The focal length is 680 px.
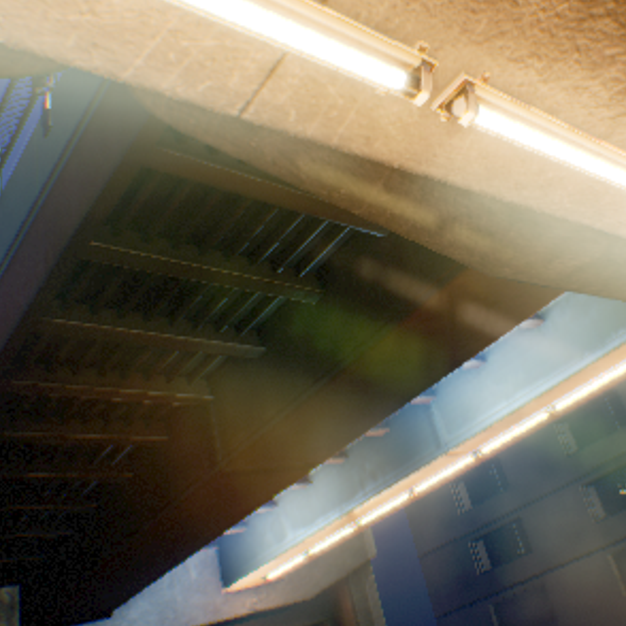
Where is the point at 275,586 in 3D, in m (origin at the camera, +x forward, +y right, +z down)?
(23.25, -0.97, 8.69)

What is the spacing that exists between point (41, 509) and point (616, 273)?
13.1 meters

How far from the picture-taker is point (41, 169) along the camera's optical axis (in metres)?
9.55

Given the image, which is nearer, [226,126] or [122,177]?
[226,126]

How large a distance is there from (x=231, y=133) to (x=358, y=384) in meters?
5.89

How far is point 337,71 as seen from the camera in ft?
9.35

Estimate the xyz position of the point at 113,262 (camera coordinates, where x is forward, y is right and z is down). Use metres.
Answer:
(8.84, -2.31, -0.64)

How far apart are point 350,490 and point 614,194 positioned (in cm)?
1466

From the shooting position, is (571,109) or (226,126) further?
(226,126)

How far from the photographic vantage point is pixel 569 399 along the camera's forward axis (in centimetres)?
1372

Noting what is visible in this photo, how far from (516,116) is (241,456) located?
30.7 feet

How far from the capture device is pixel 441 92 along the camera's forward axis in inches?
121

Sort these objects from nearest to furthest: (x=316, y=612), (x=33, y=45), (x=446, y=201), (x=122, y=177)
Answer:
(x=33, y=45) → (x=446, y=201) → (x=122, y=177) → (x=316, y=612)

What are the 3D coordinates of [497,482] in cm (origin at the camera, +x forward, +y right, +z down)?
(3424, 946, 859)

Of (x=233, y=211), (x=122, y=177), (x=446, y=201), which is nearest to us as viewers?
(x=446, y=201)

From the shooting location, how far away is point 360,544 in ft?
84.3

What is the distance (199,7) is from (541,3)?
140 cm

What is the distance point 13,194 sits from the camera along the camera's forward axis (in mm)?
10538

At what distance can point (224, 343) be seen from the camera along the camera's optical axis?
1100cm

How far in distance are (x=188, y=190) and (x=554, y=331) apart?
8023 mm

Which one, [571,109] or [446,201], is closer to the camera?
[571,109]

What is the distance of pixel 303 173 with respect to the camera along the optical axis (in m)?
5.26

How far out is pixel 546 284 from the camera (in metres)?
6.69
